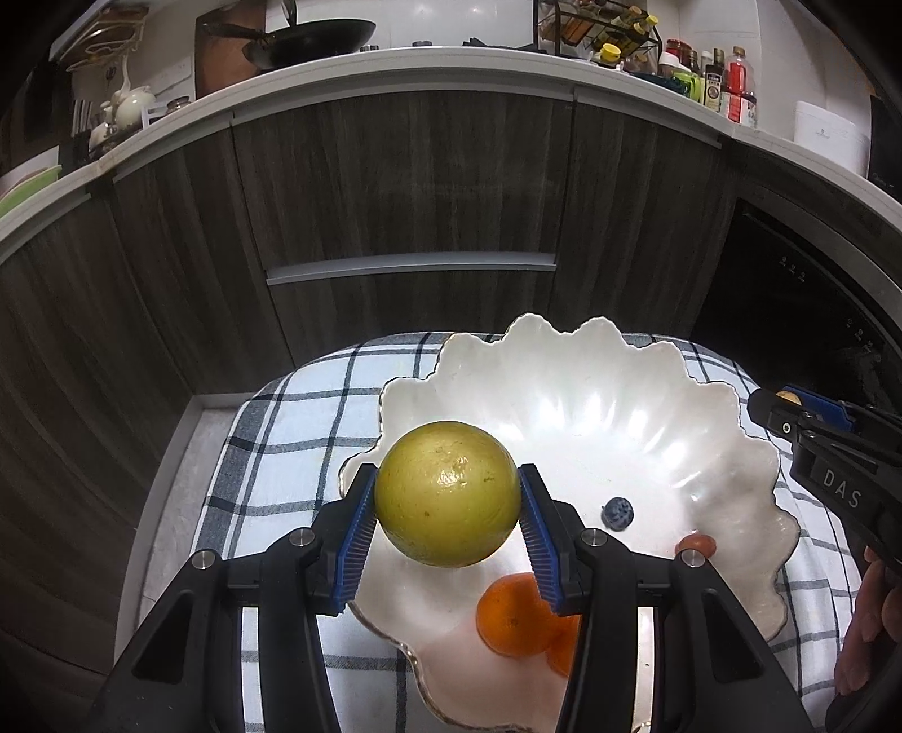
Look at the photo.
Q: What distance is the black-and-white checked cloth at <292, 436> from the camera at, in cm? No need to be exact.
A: about 26 cm
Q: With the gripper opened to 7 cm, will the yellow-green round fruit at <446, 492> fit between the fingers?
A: yes
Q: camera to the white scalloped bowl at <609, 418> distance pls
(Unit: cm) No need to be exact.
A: about 26 cm
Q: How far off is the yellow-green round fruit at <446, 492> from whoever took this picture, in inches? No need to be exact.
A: about 3 in
